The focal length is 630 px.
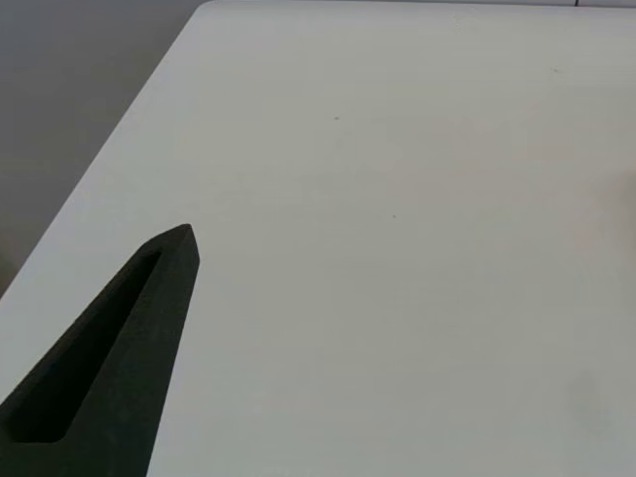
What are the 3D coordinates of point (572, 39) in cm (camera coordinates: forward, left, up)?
(62.2, -25.9, 20.4)

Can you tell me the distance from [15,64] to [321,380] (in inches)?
27.81

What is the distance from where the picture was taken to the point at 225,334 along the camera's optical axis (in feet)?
1.178

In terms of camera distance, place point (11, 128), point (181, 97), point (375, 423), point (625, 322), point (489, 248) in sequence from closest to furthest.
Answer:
1. point (375, 423)
2. point (625, 322)
3. point (489, 248)
4. point (181, 97)
5. point (11, 128)

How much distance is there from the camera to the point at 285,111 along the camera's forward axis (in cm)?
53.9

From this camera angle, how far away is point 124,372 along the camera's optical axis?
0.087 meters

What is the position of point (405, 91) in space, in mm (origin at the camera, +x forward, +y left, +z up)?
(556, -79, 130)

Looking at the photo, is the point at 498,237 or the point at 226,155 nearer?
the point at 498,237

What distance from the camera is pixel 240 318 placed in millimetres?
367

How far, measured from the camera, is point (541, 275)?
0.375m

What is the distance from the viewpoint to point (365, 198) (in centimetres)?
44.4

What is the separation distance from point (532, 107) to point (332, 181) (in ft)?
0.649

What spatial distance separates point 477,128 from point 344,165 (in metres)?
0.118

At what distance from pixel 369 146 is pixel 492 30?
25.1cm

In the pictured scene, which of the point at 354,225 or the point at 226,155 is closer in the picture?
the point at 354,225

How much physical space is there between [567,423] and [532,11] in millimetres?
526

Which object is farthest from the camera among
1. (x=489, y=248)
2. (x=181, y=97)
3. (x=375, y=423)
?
(x=181, y=97)

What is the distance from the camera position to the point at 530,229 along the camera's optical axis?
40.7cm

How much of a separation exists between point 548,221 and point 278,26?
15.09 inches

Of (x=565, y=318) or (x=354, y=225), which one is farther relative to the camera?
(x=354, y=225)

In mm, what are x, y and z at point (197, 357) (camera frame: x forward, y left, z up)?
(349, 64, -65)

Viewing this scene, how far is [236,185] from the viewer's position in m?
0.465

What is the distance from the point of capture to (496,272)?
0.379 metres
